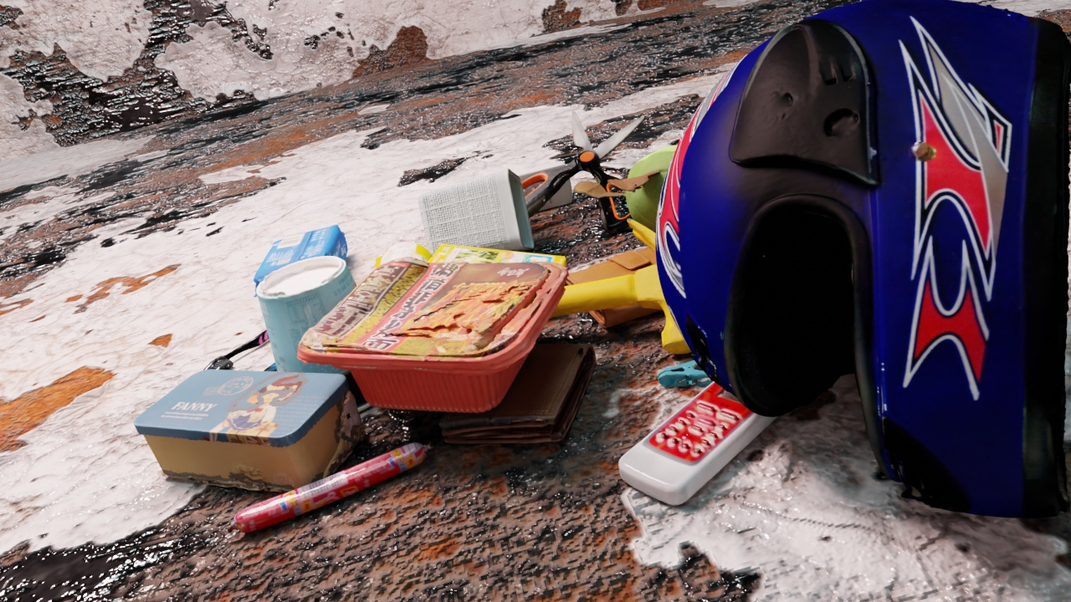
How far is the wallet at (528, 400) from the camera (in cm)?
62.5
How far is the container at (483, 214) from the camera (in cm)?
89.2
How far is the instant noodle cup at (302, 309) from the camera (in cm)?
68.4
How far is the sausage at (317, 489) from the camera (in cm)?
56.4
